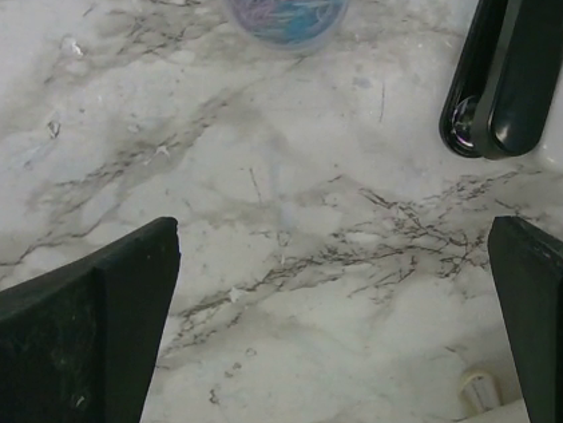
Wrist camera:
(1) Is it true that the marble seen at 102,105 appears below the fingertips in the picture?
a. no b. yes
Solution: a. no
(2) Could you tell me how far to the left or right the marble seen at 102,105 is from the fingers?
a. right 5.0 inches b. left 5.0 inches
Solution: b. left 5.0 inches
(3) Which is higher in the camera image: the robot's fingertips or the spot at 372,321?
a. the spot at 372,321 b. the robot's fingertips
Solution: b. the robot's fingertips
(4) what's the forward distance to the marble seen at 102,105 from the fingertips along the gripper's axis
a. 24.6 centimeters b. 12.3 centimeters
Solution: b. 12.3 centimeters
